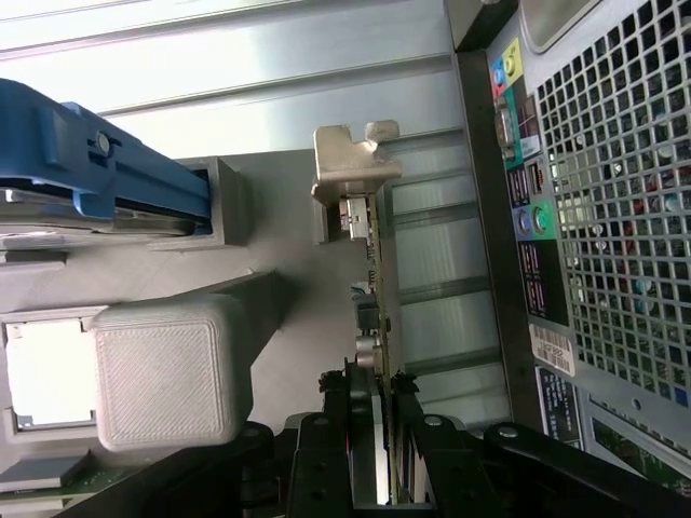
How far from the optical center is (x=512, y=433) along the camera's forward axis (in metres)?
0.099

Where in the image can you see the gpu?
[378,270]

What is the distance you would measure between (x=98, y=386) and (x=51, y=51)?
0.221 meters

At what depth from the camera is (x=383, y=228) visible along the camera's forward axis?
8.90 inches

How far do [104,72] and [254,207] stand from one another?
10.7 centimetres

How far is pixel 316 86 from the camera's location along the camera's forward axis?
22.2 centimetres

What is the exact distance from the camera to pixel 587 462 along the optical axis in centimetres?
8.6

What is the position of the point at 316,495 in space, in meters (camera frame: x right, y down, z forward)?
(-0.005, 0.040, 0.072)

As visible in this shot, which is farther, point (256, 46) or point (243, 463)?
point (256, 46)

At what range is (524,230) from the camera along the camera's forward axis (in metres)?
0.200

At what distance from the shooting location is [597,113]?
137 mm

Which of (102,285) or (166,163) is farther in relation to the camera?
(102,285)

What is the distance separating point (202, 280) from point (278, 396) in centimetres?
7.3

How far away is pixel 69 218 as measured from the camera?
9.7 cm

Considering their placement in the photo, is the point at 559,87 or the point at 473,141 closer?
the point at 559,87

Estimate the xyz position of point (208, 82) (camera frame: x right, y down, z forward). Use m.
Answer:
(-0.071, -0.095, 0.221)

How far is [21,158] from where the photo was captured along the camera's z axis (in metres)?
0.070

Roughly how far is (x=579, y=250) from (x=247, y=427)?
0.433 feet
